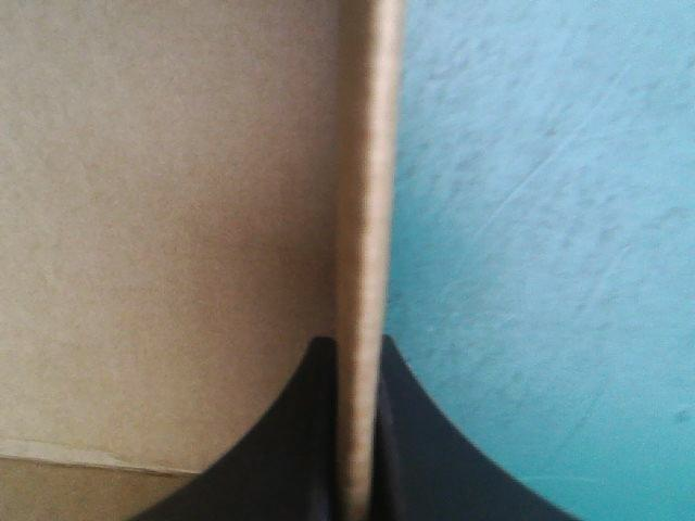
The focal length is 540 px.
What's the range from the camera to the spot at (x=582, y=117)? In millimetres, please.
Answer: Approx. 178 mm
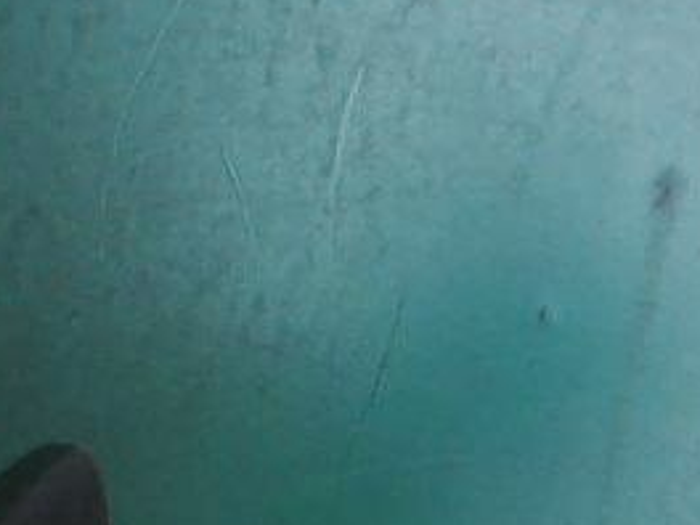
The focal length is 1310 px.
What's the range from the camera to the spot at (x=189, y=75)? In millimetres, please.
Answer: Approx. 293 mm
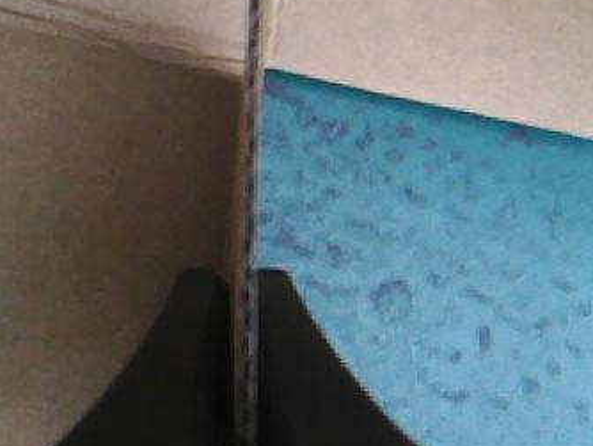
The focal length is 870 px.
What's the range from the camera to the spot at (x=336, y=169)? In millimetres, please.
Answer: Approx. 199 mm
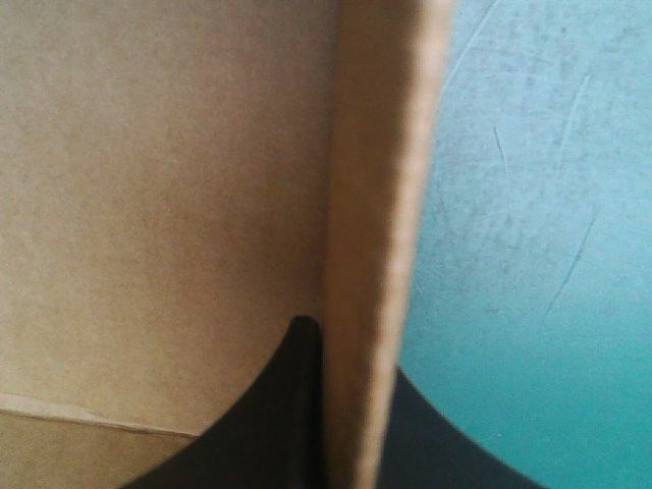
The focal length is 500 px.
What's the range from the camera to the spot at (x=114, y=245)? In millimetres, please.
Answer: Approx. 189 mm
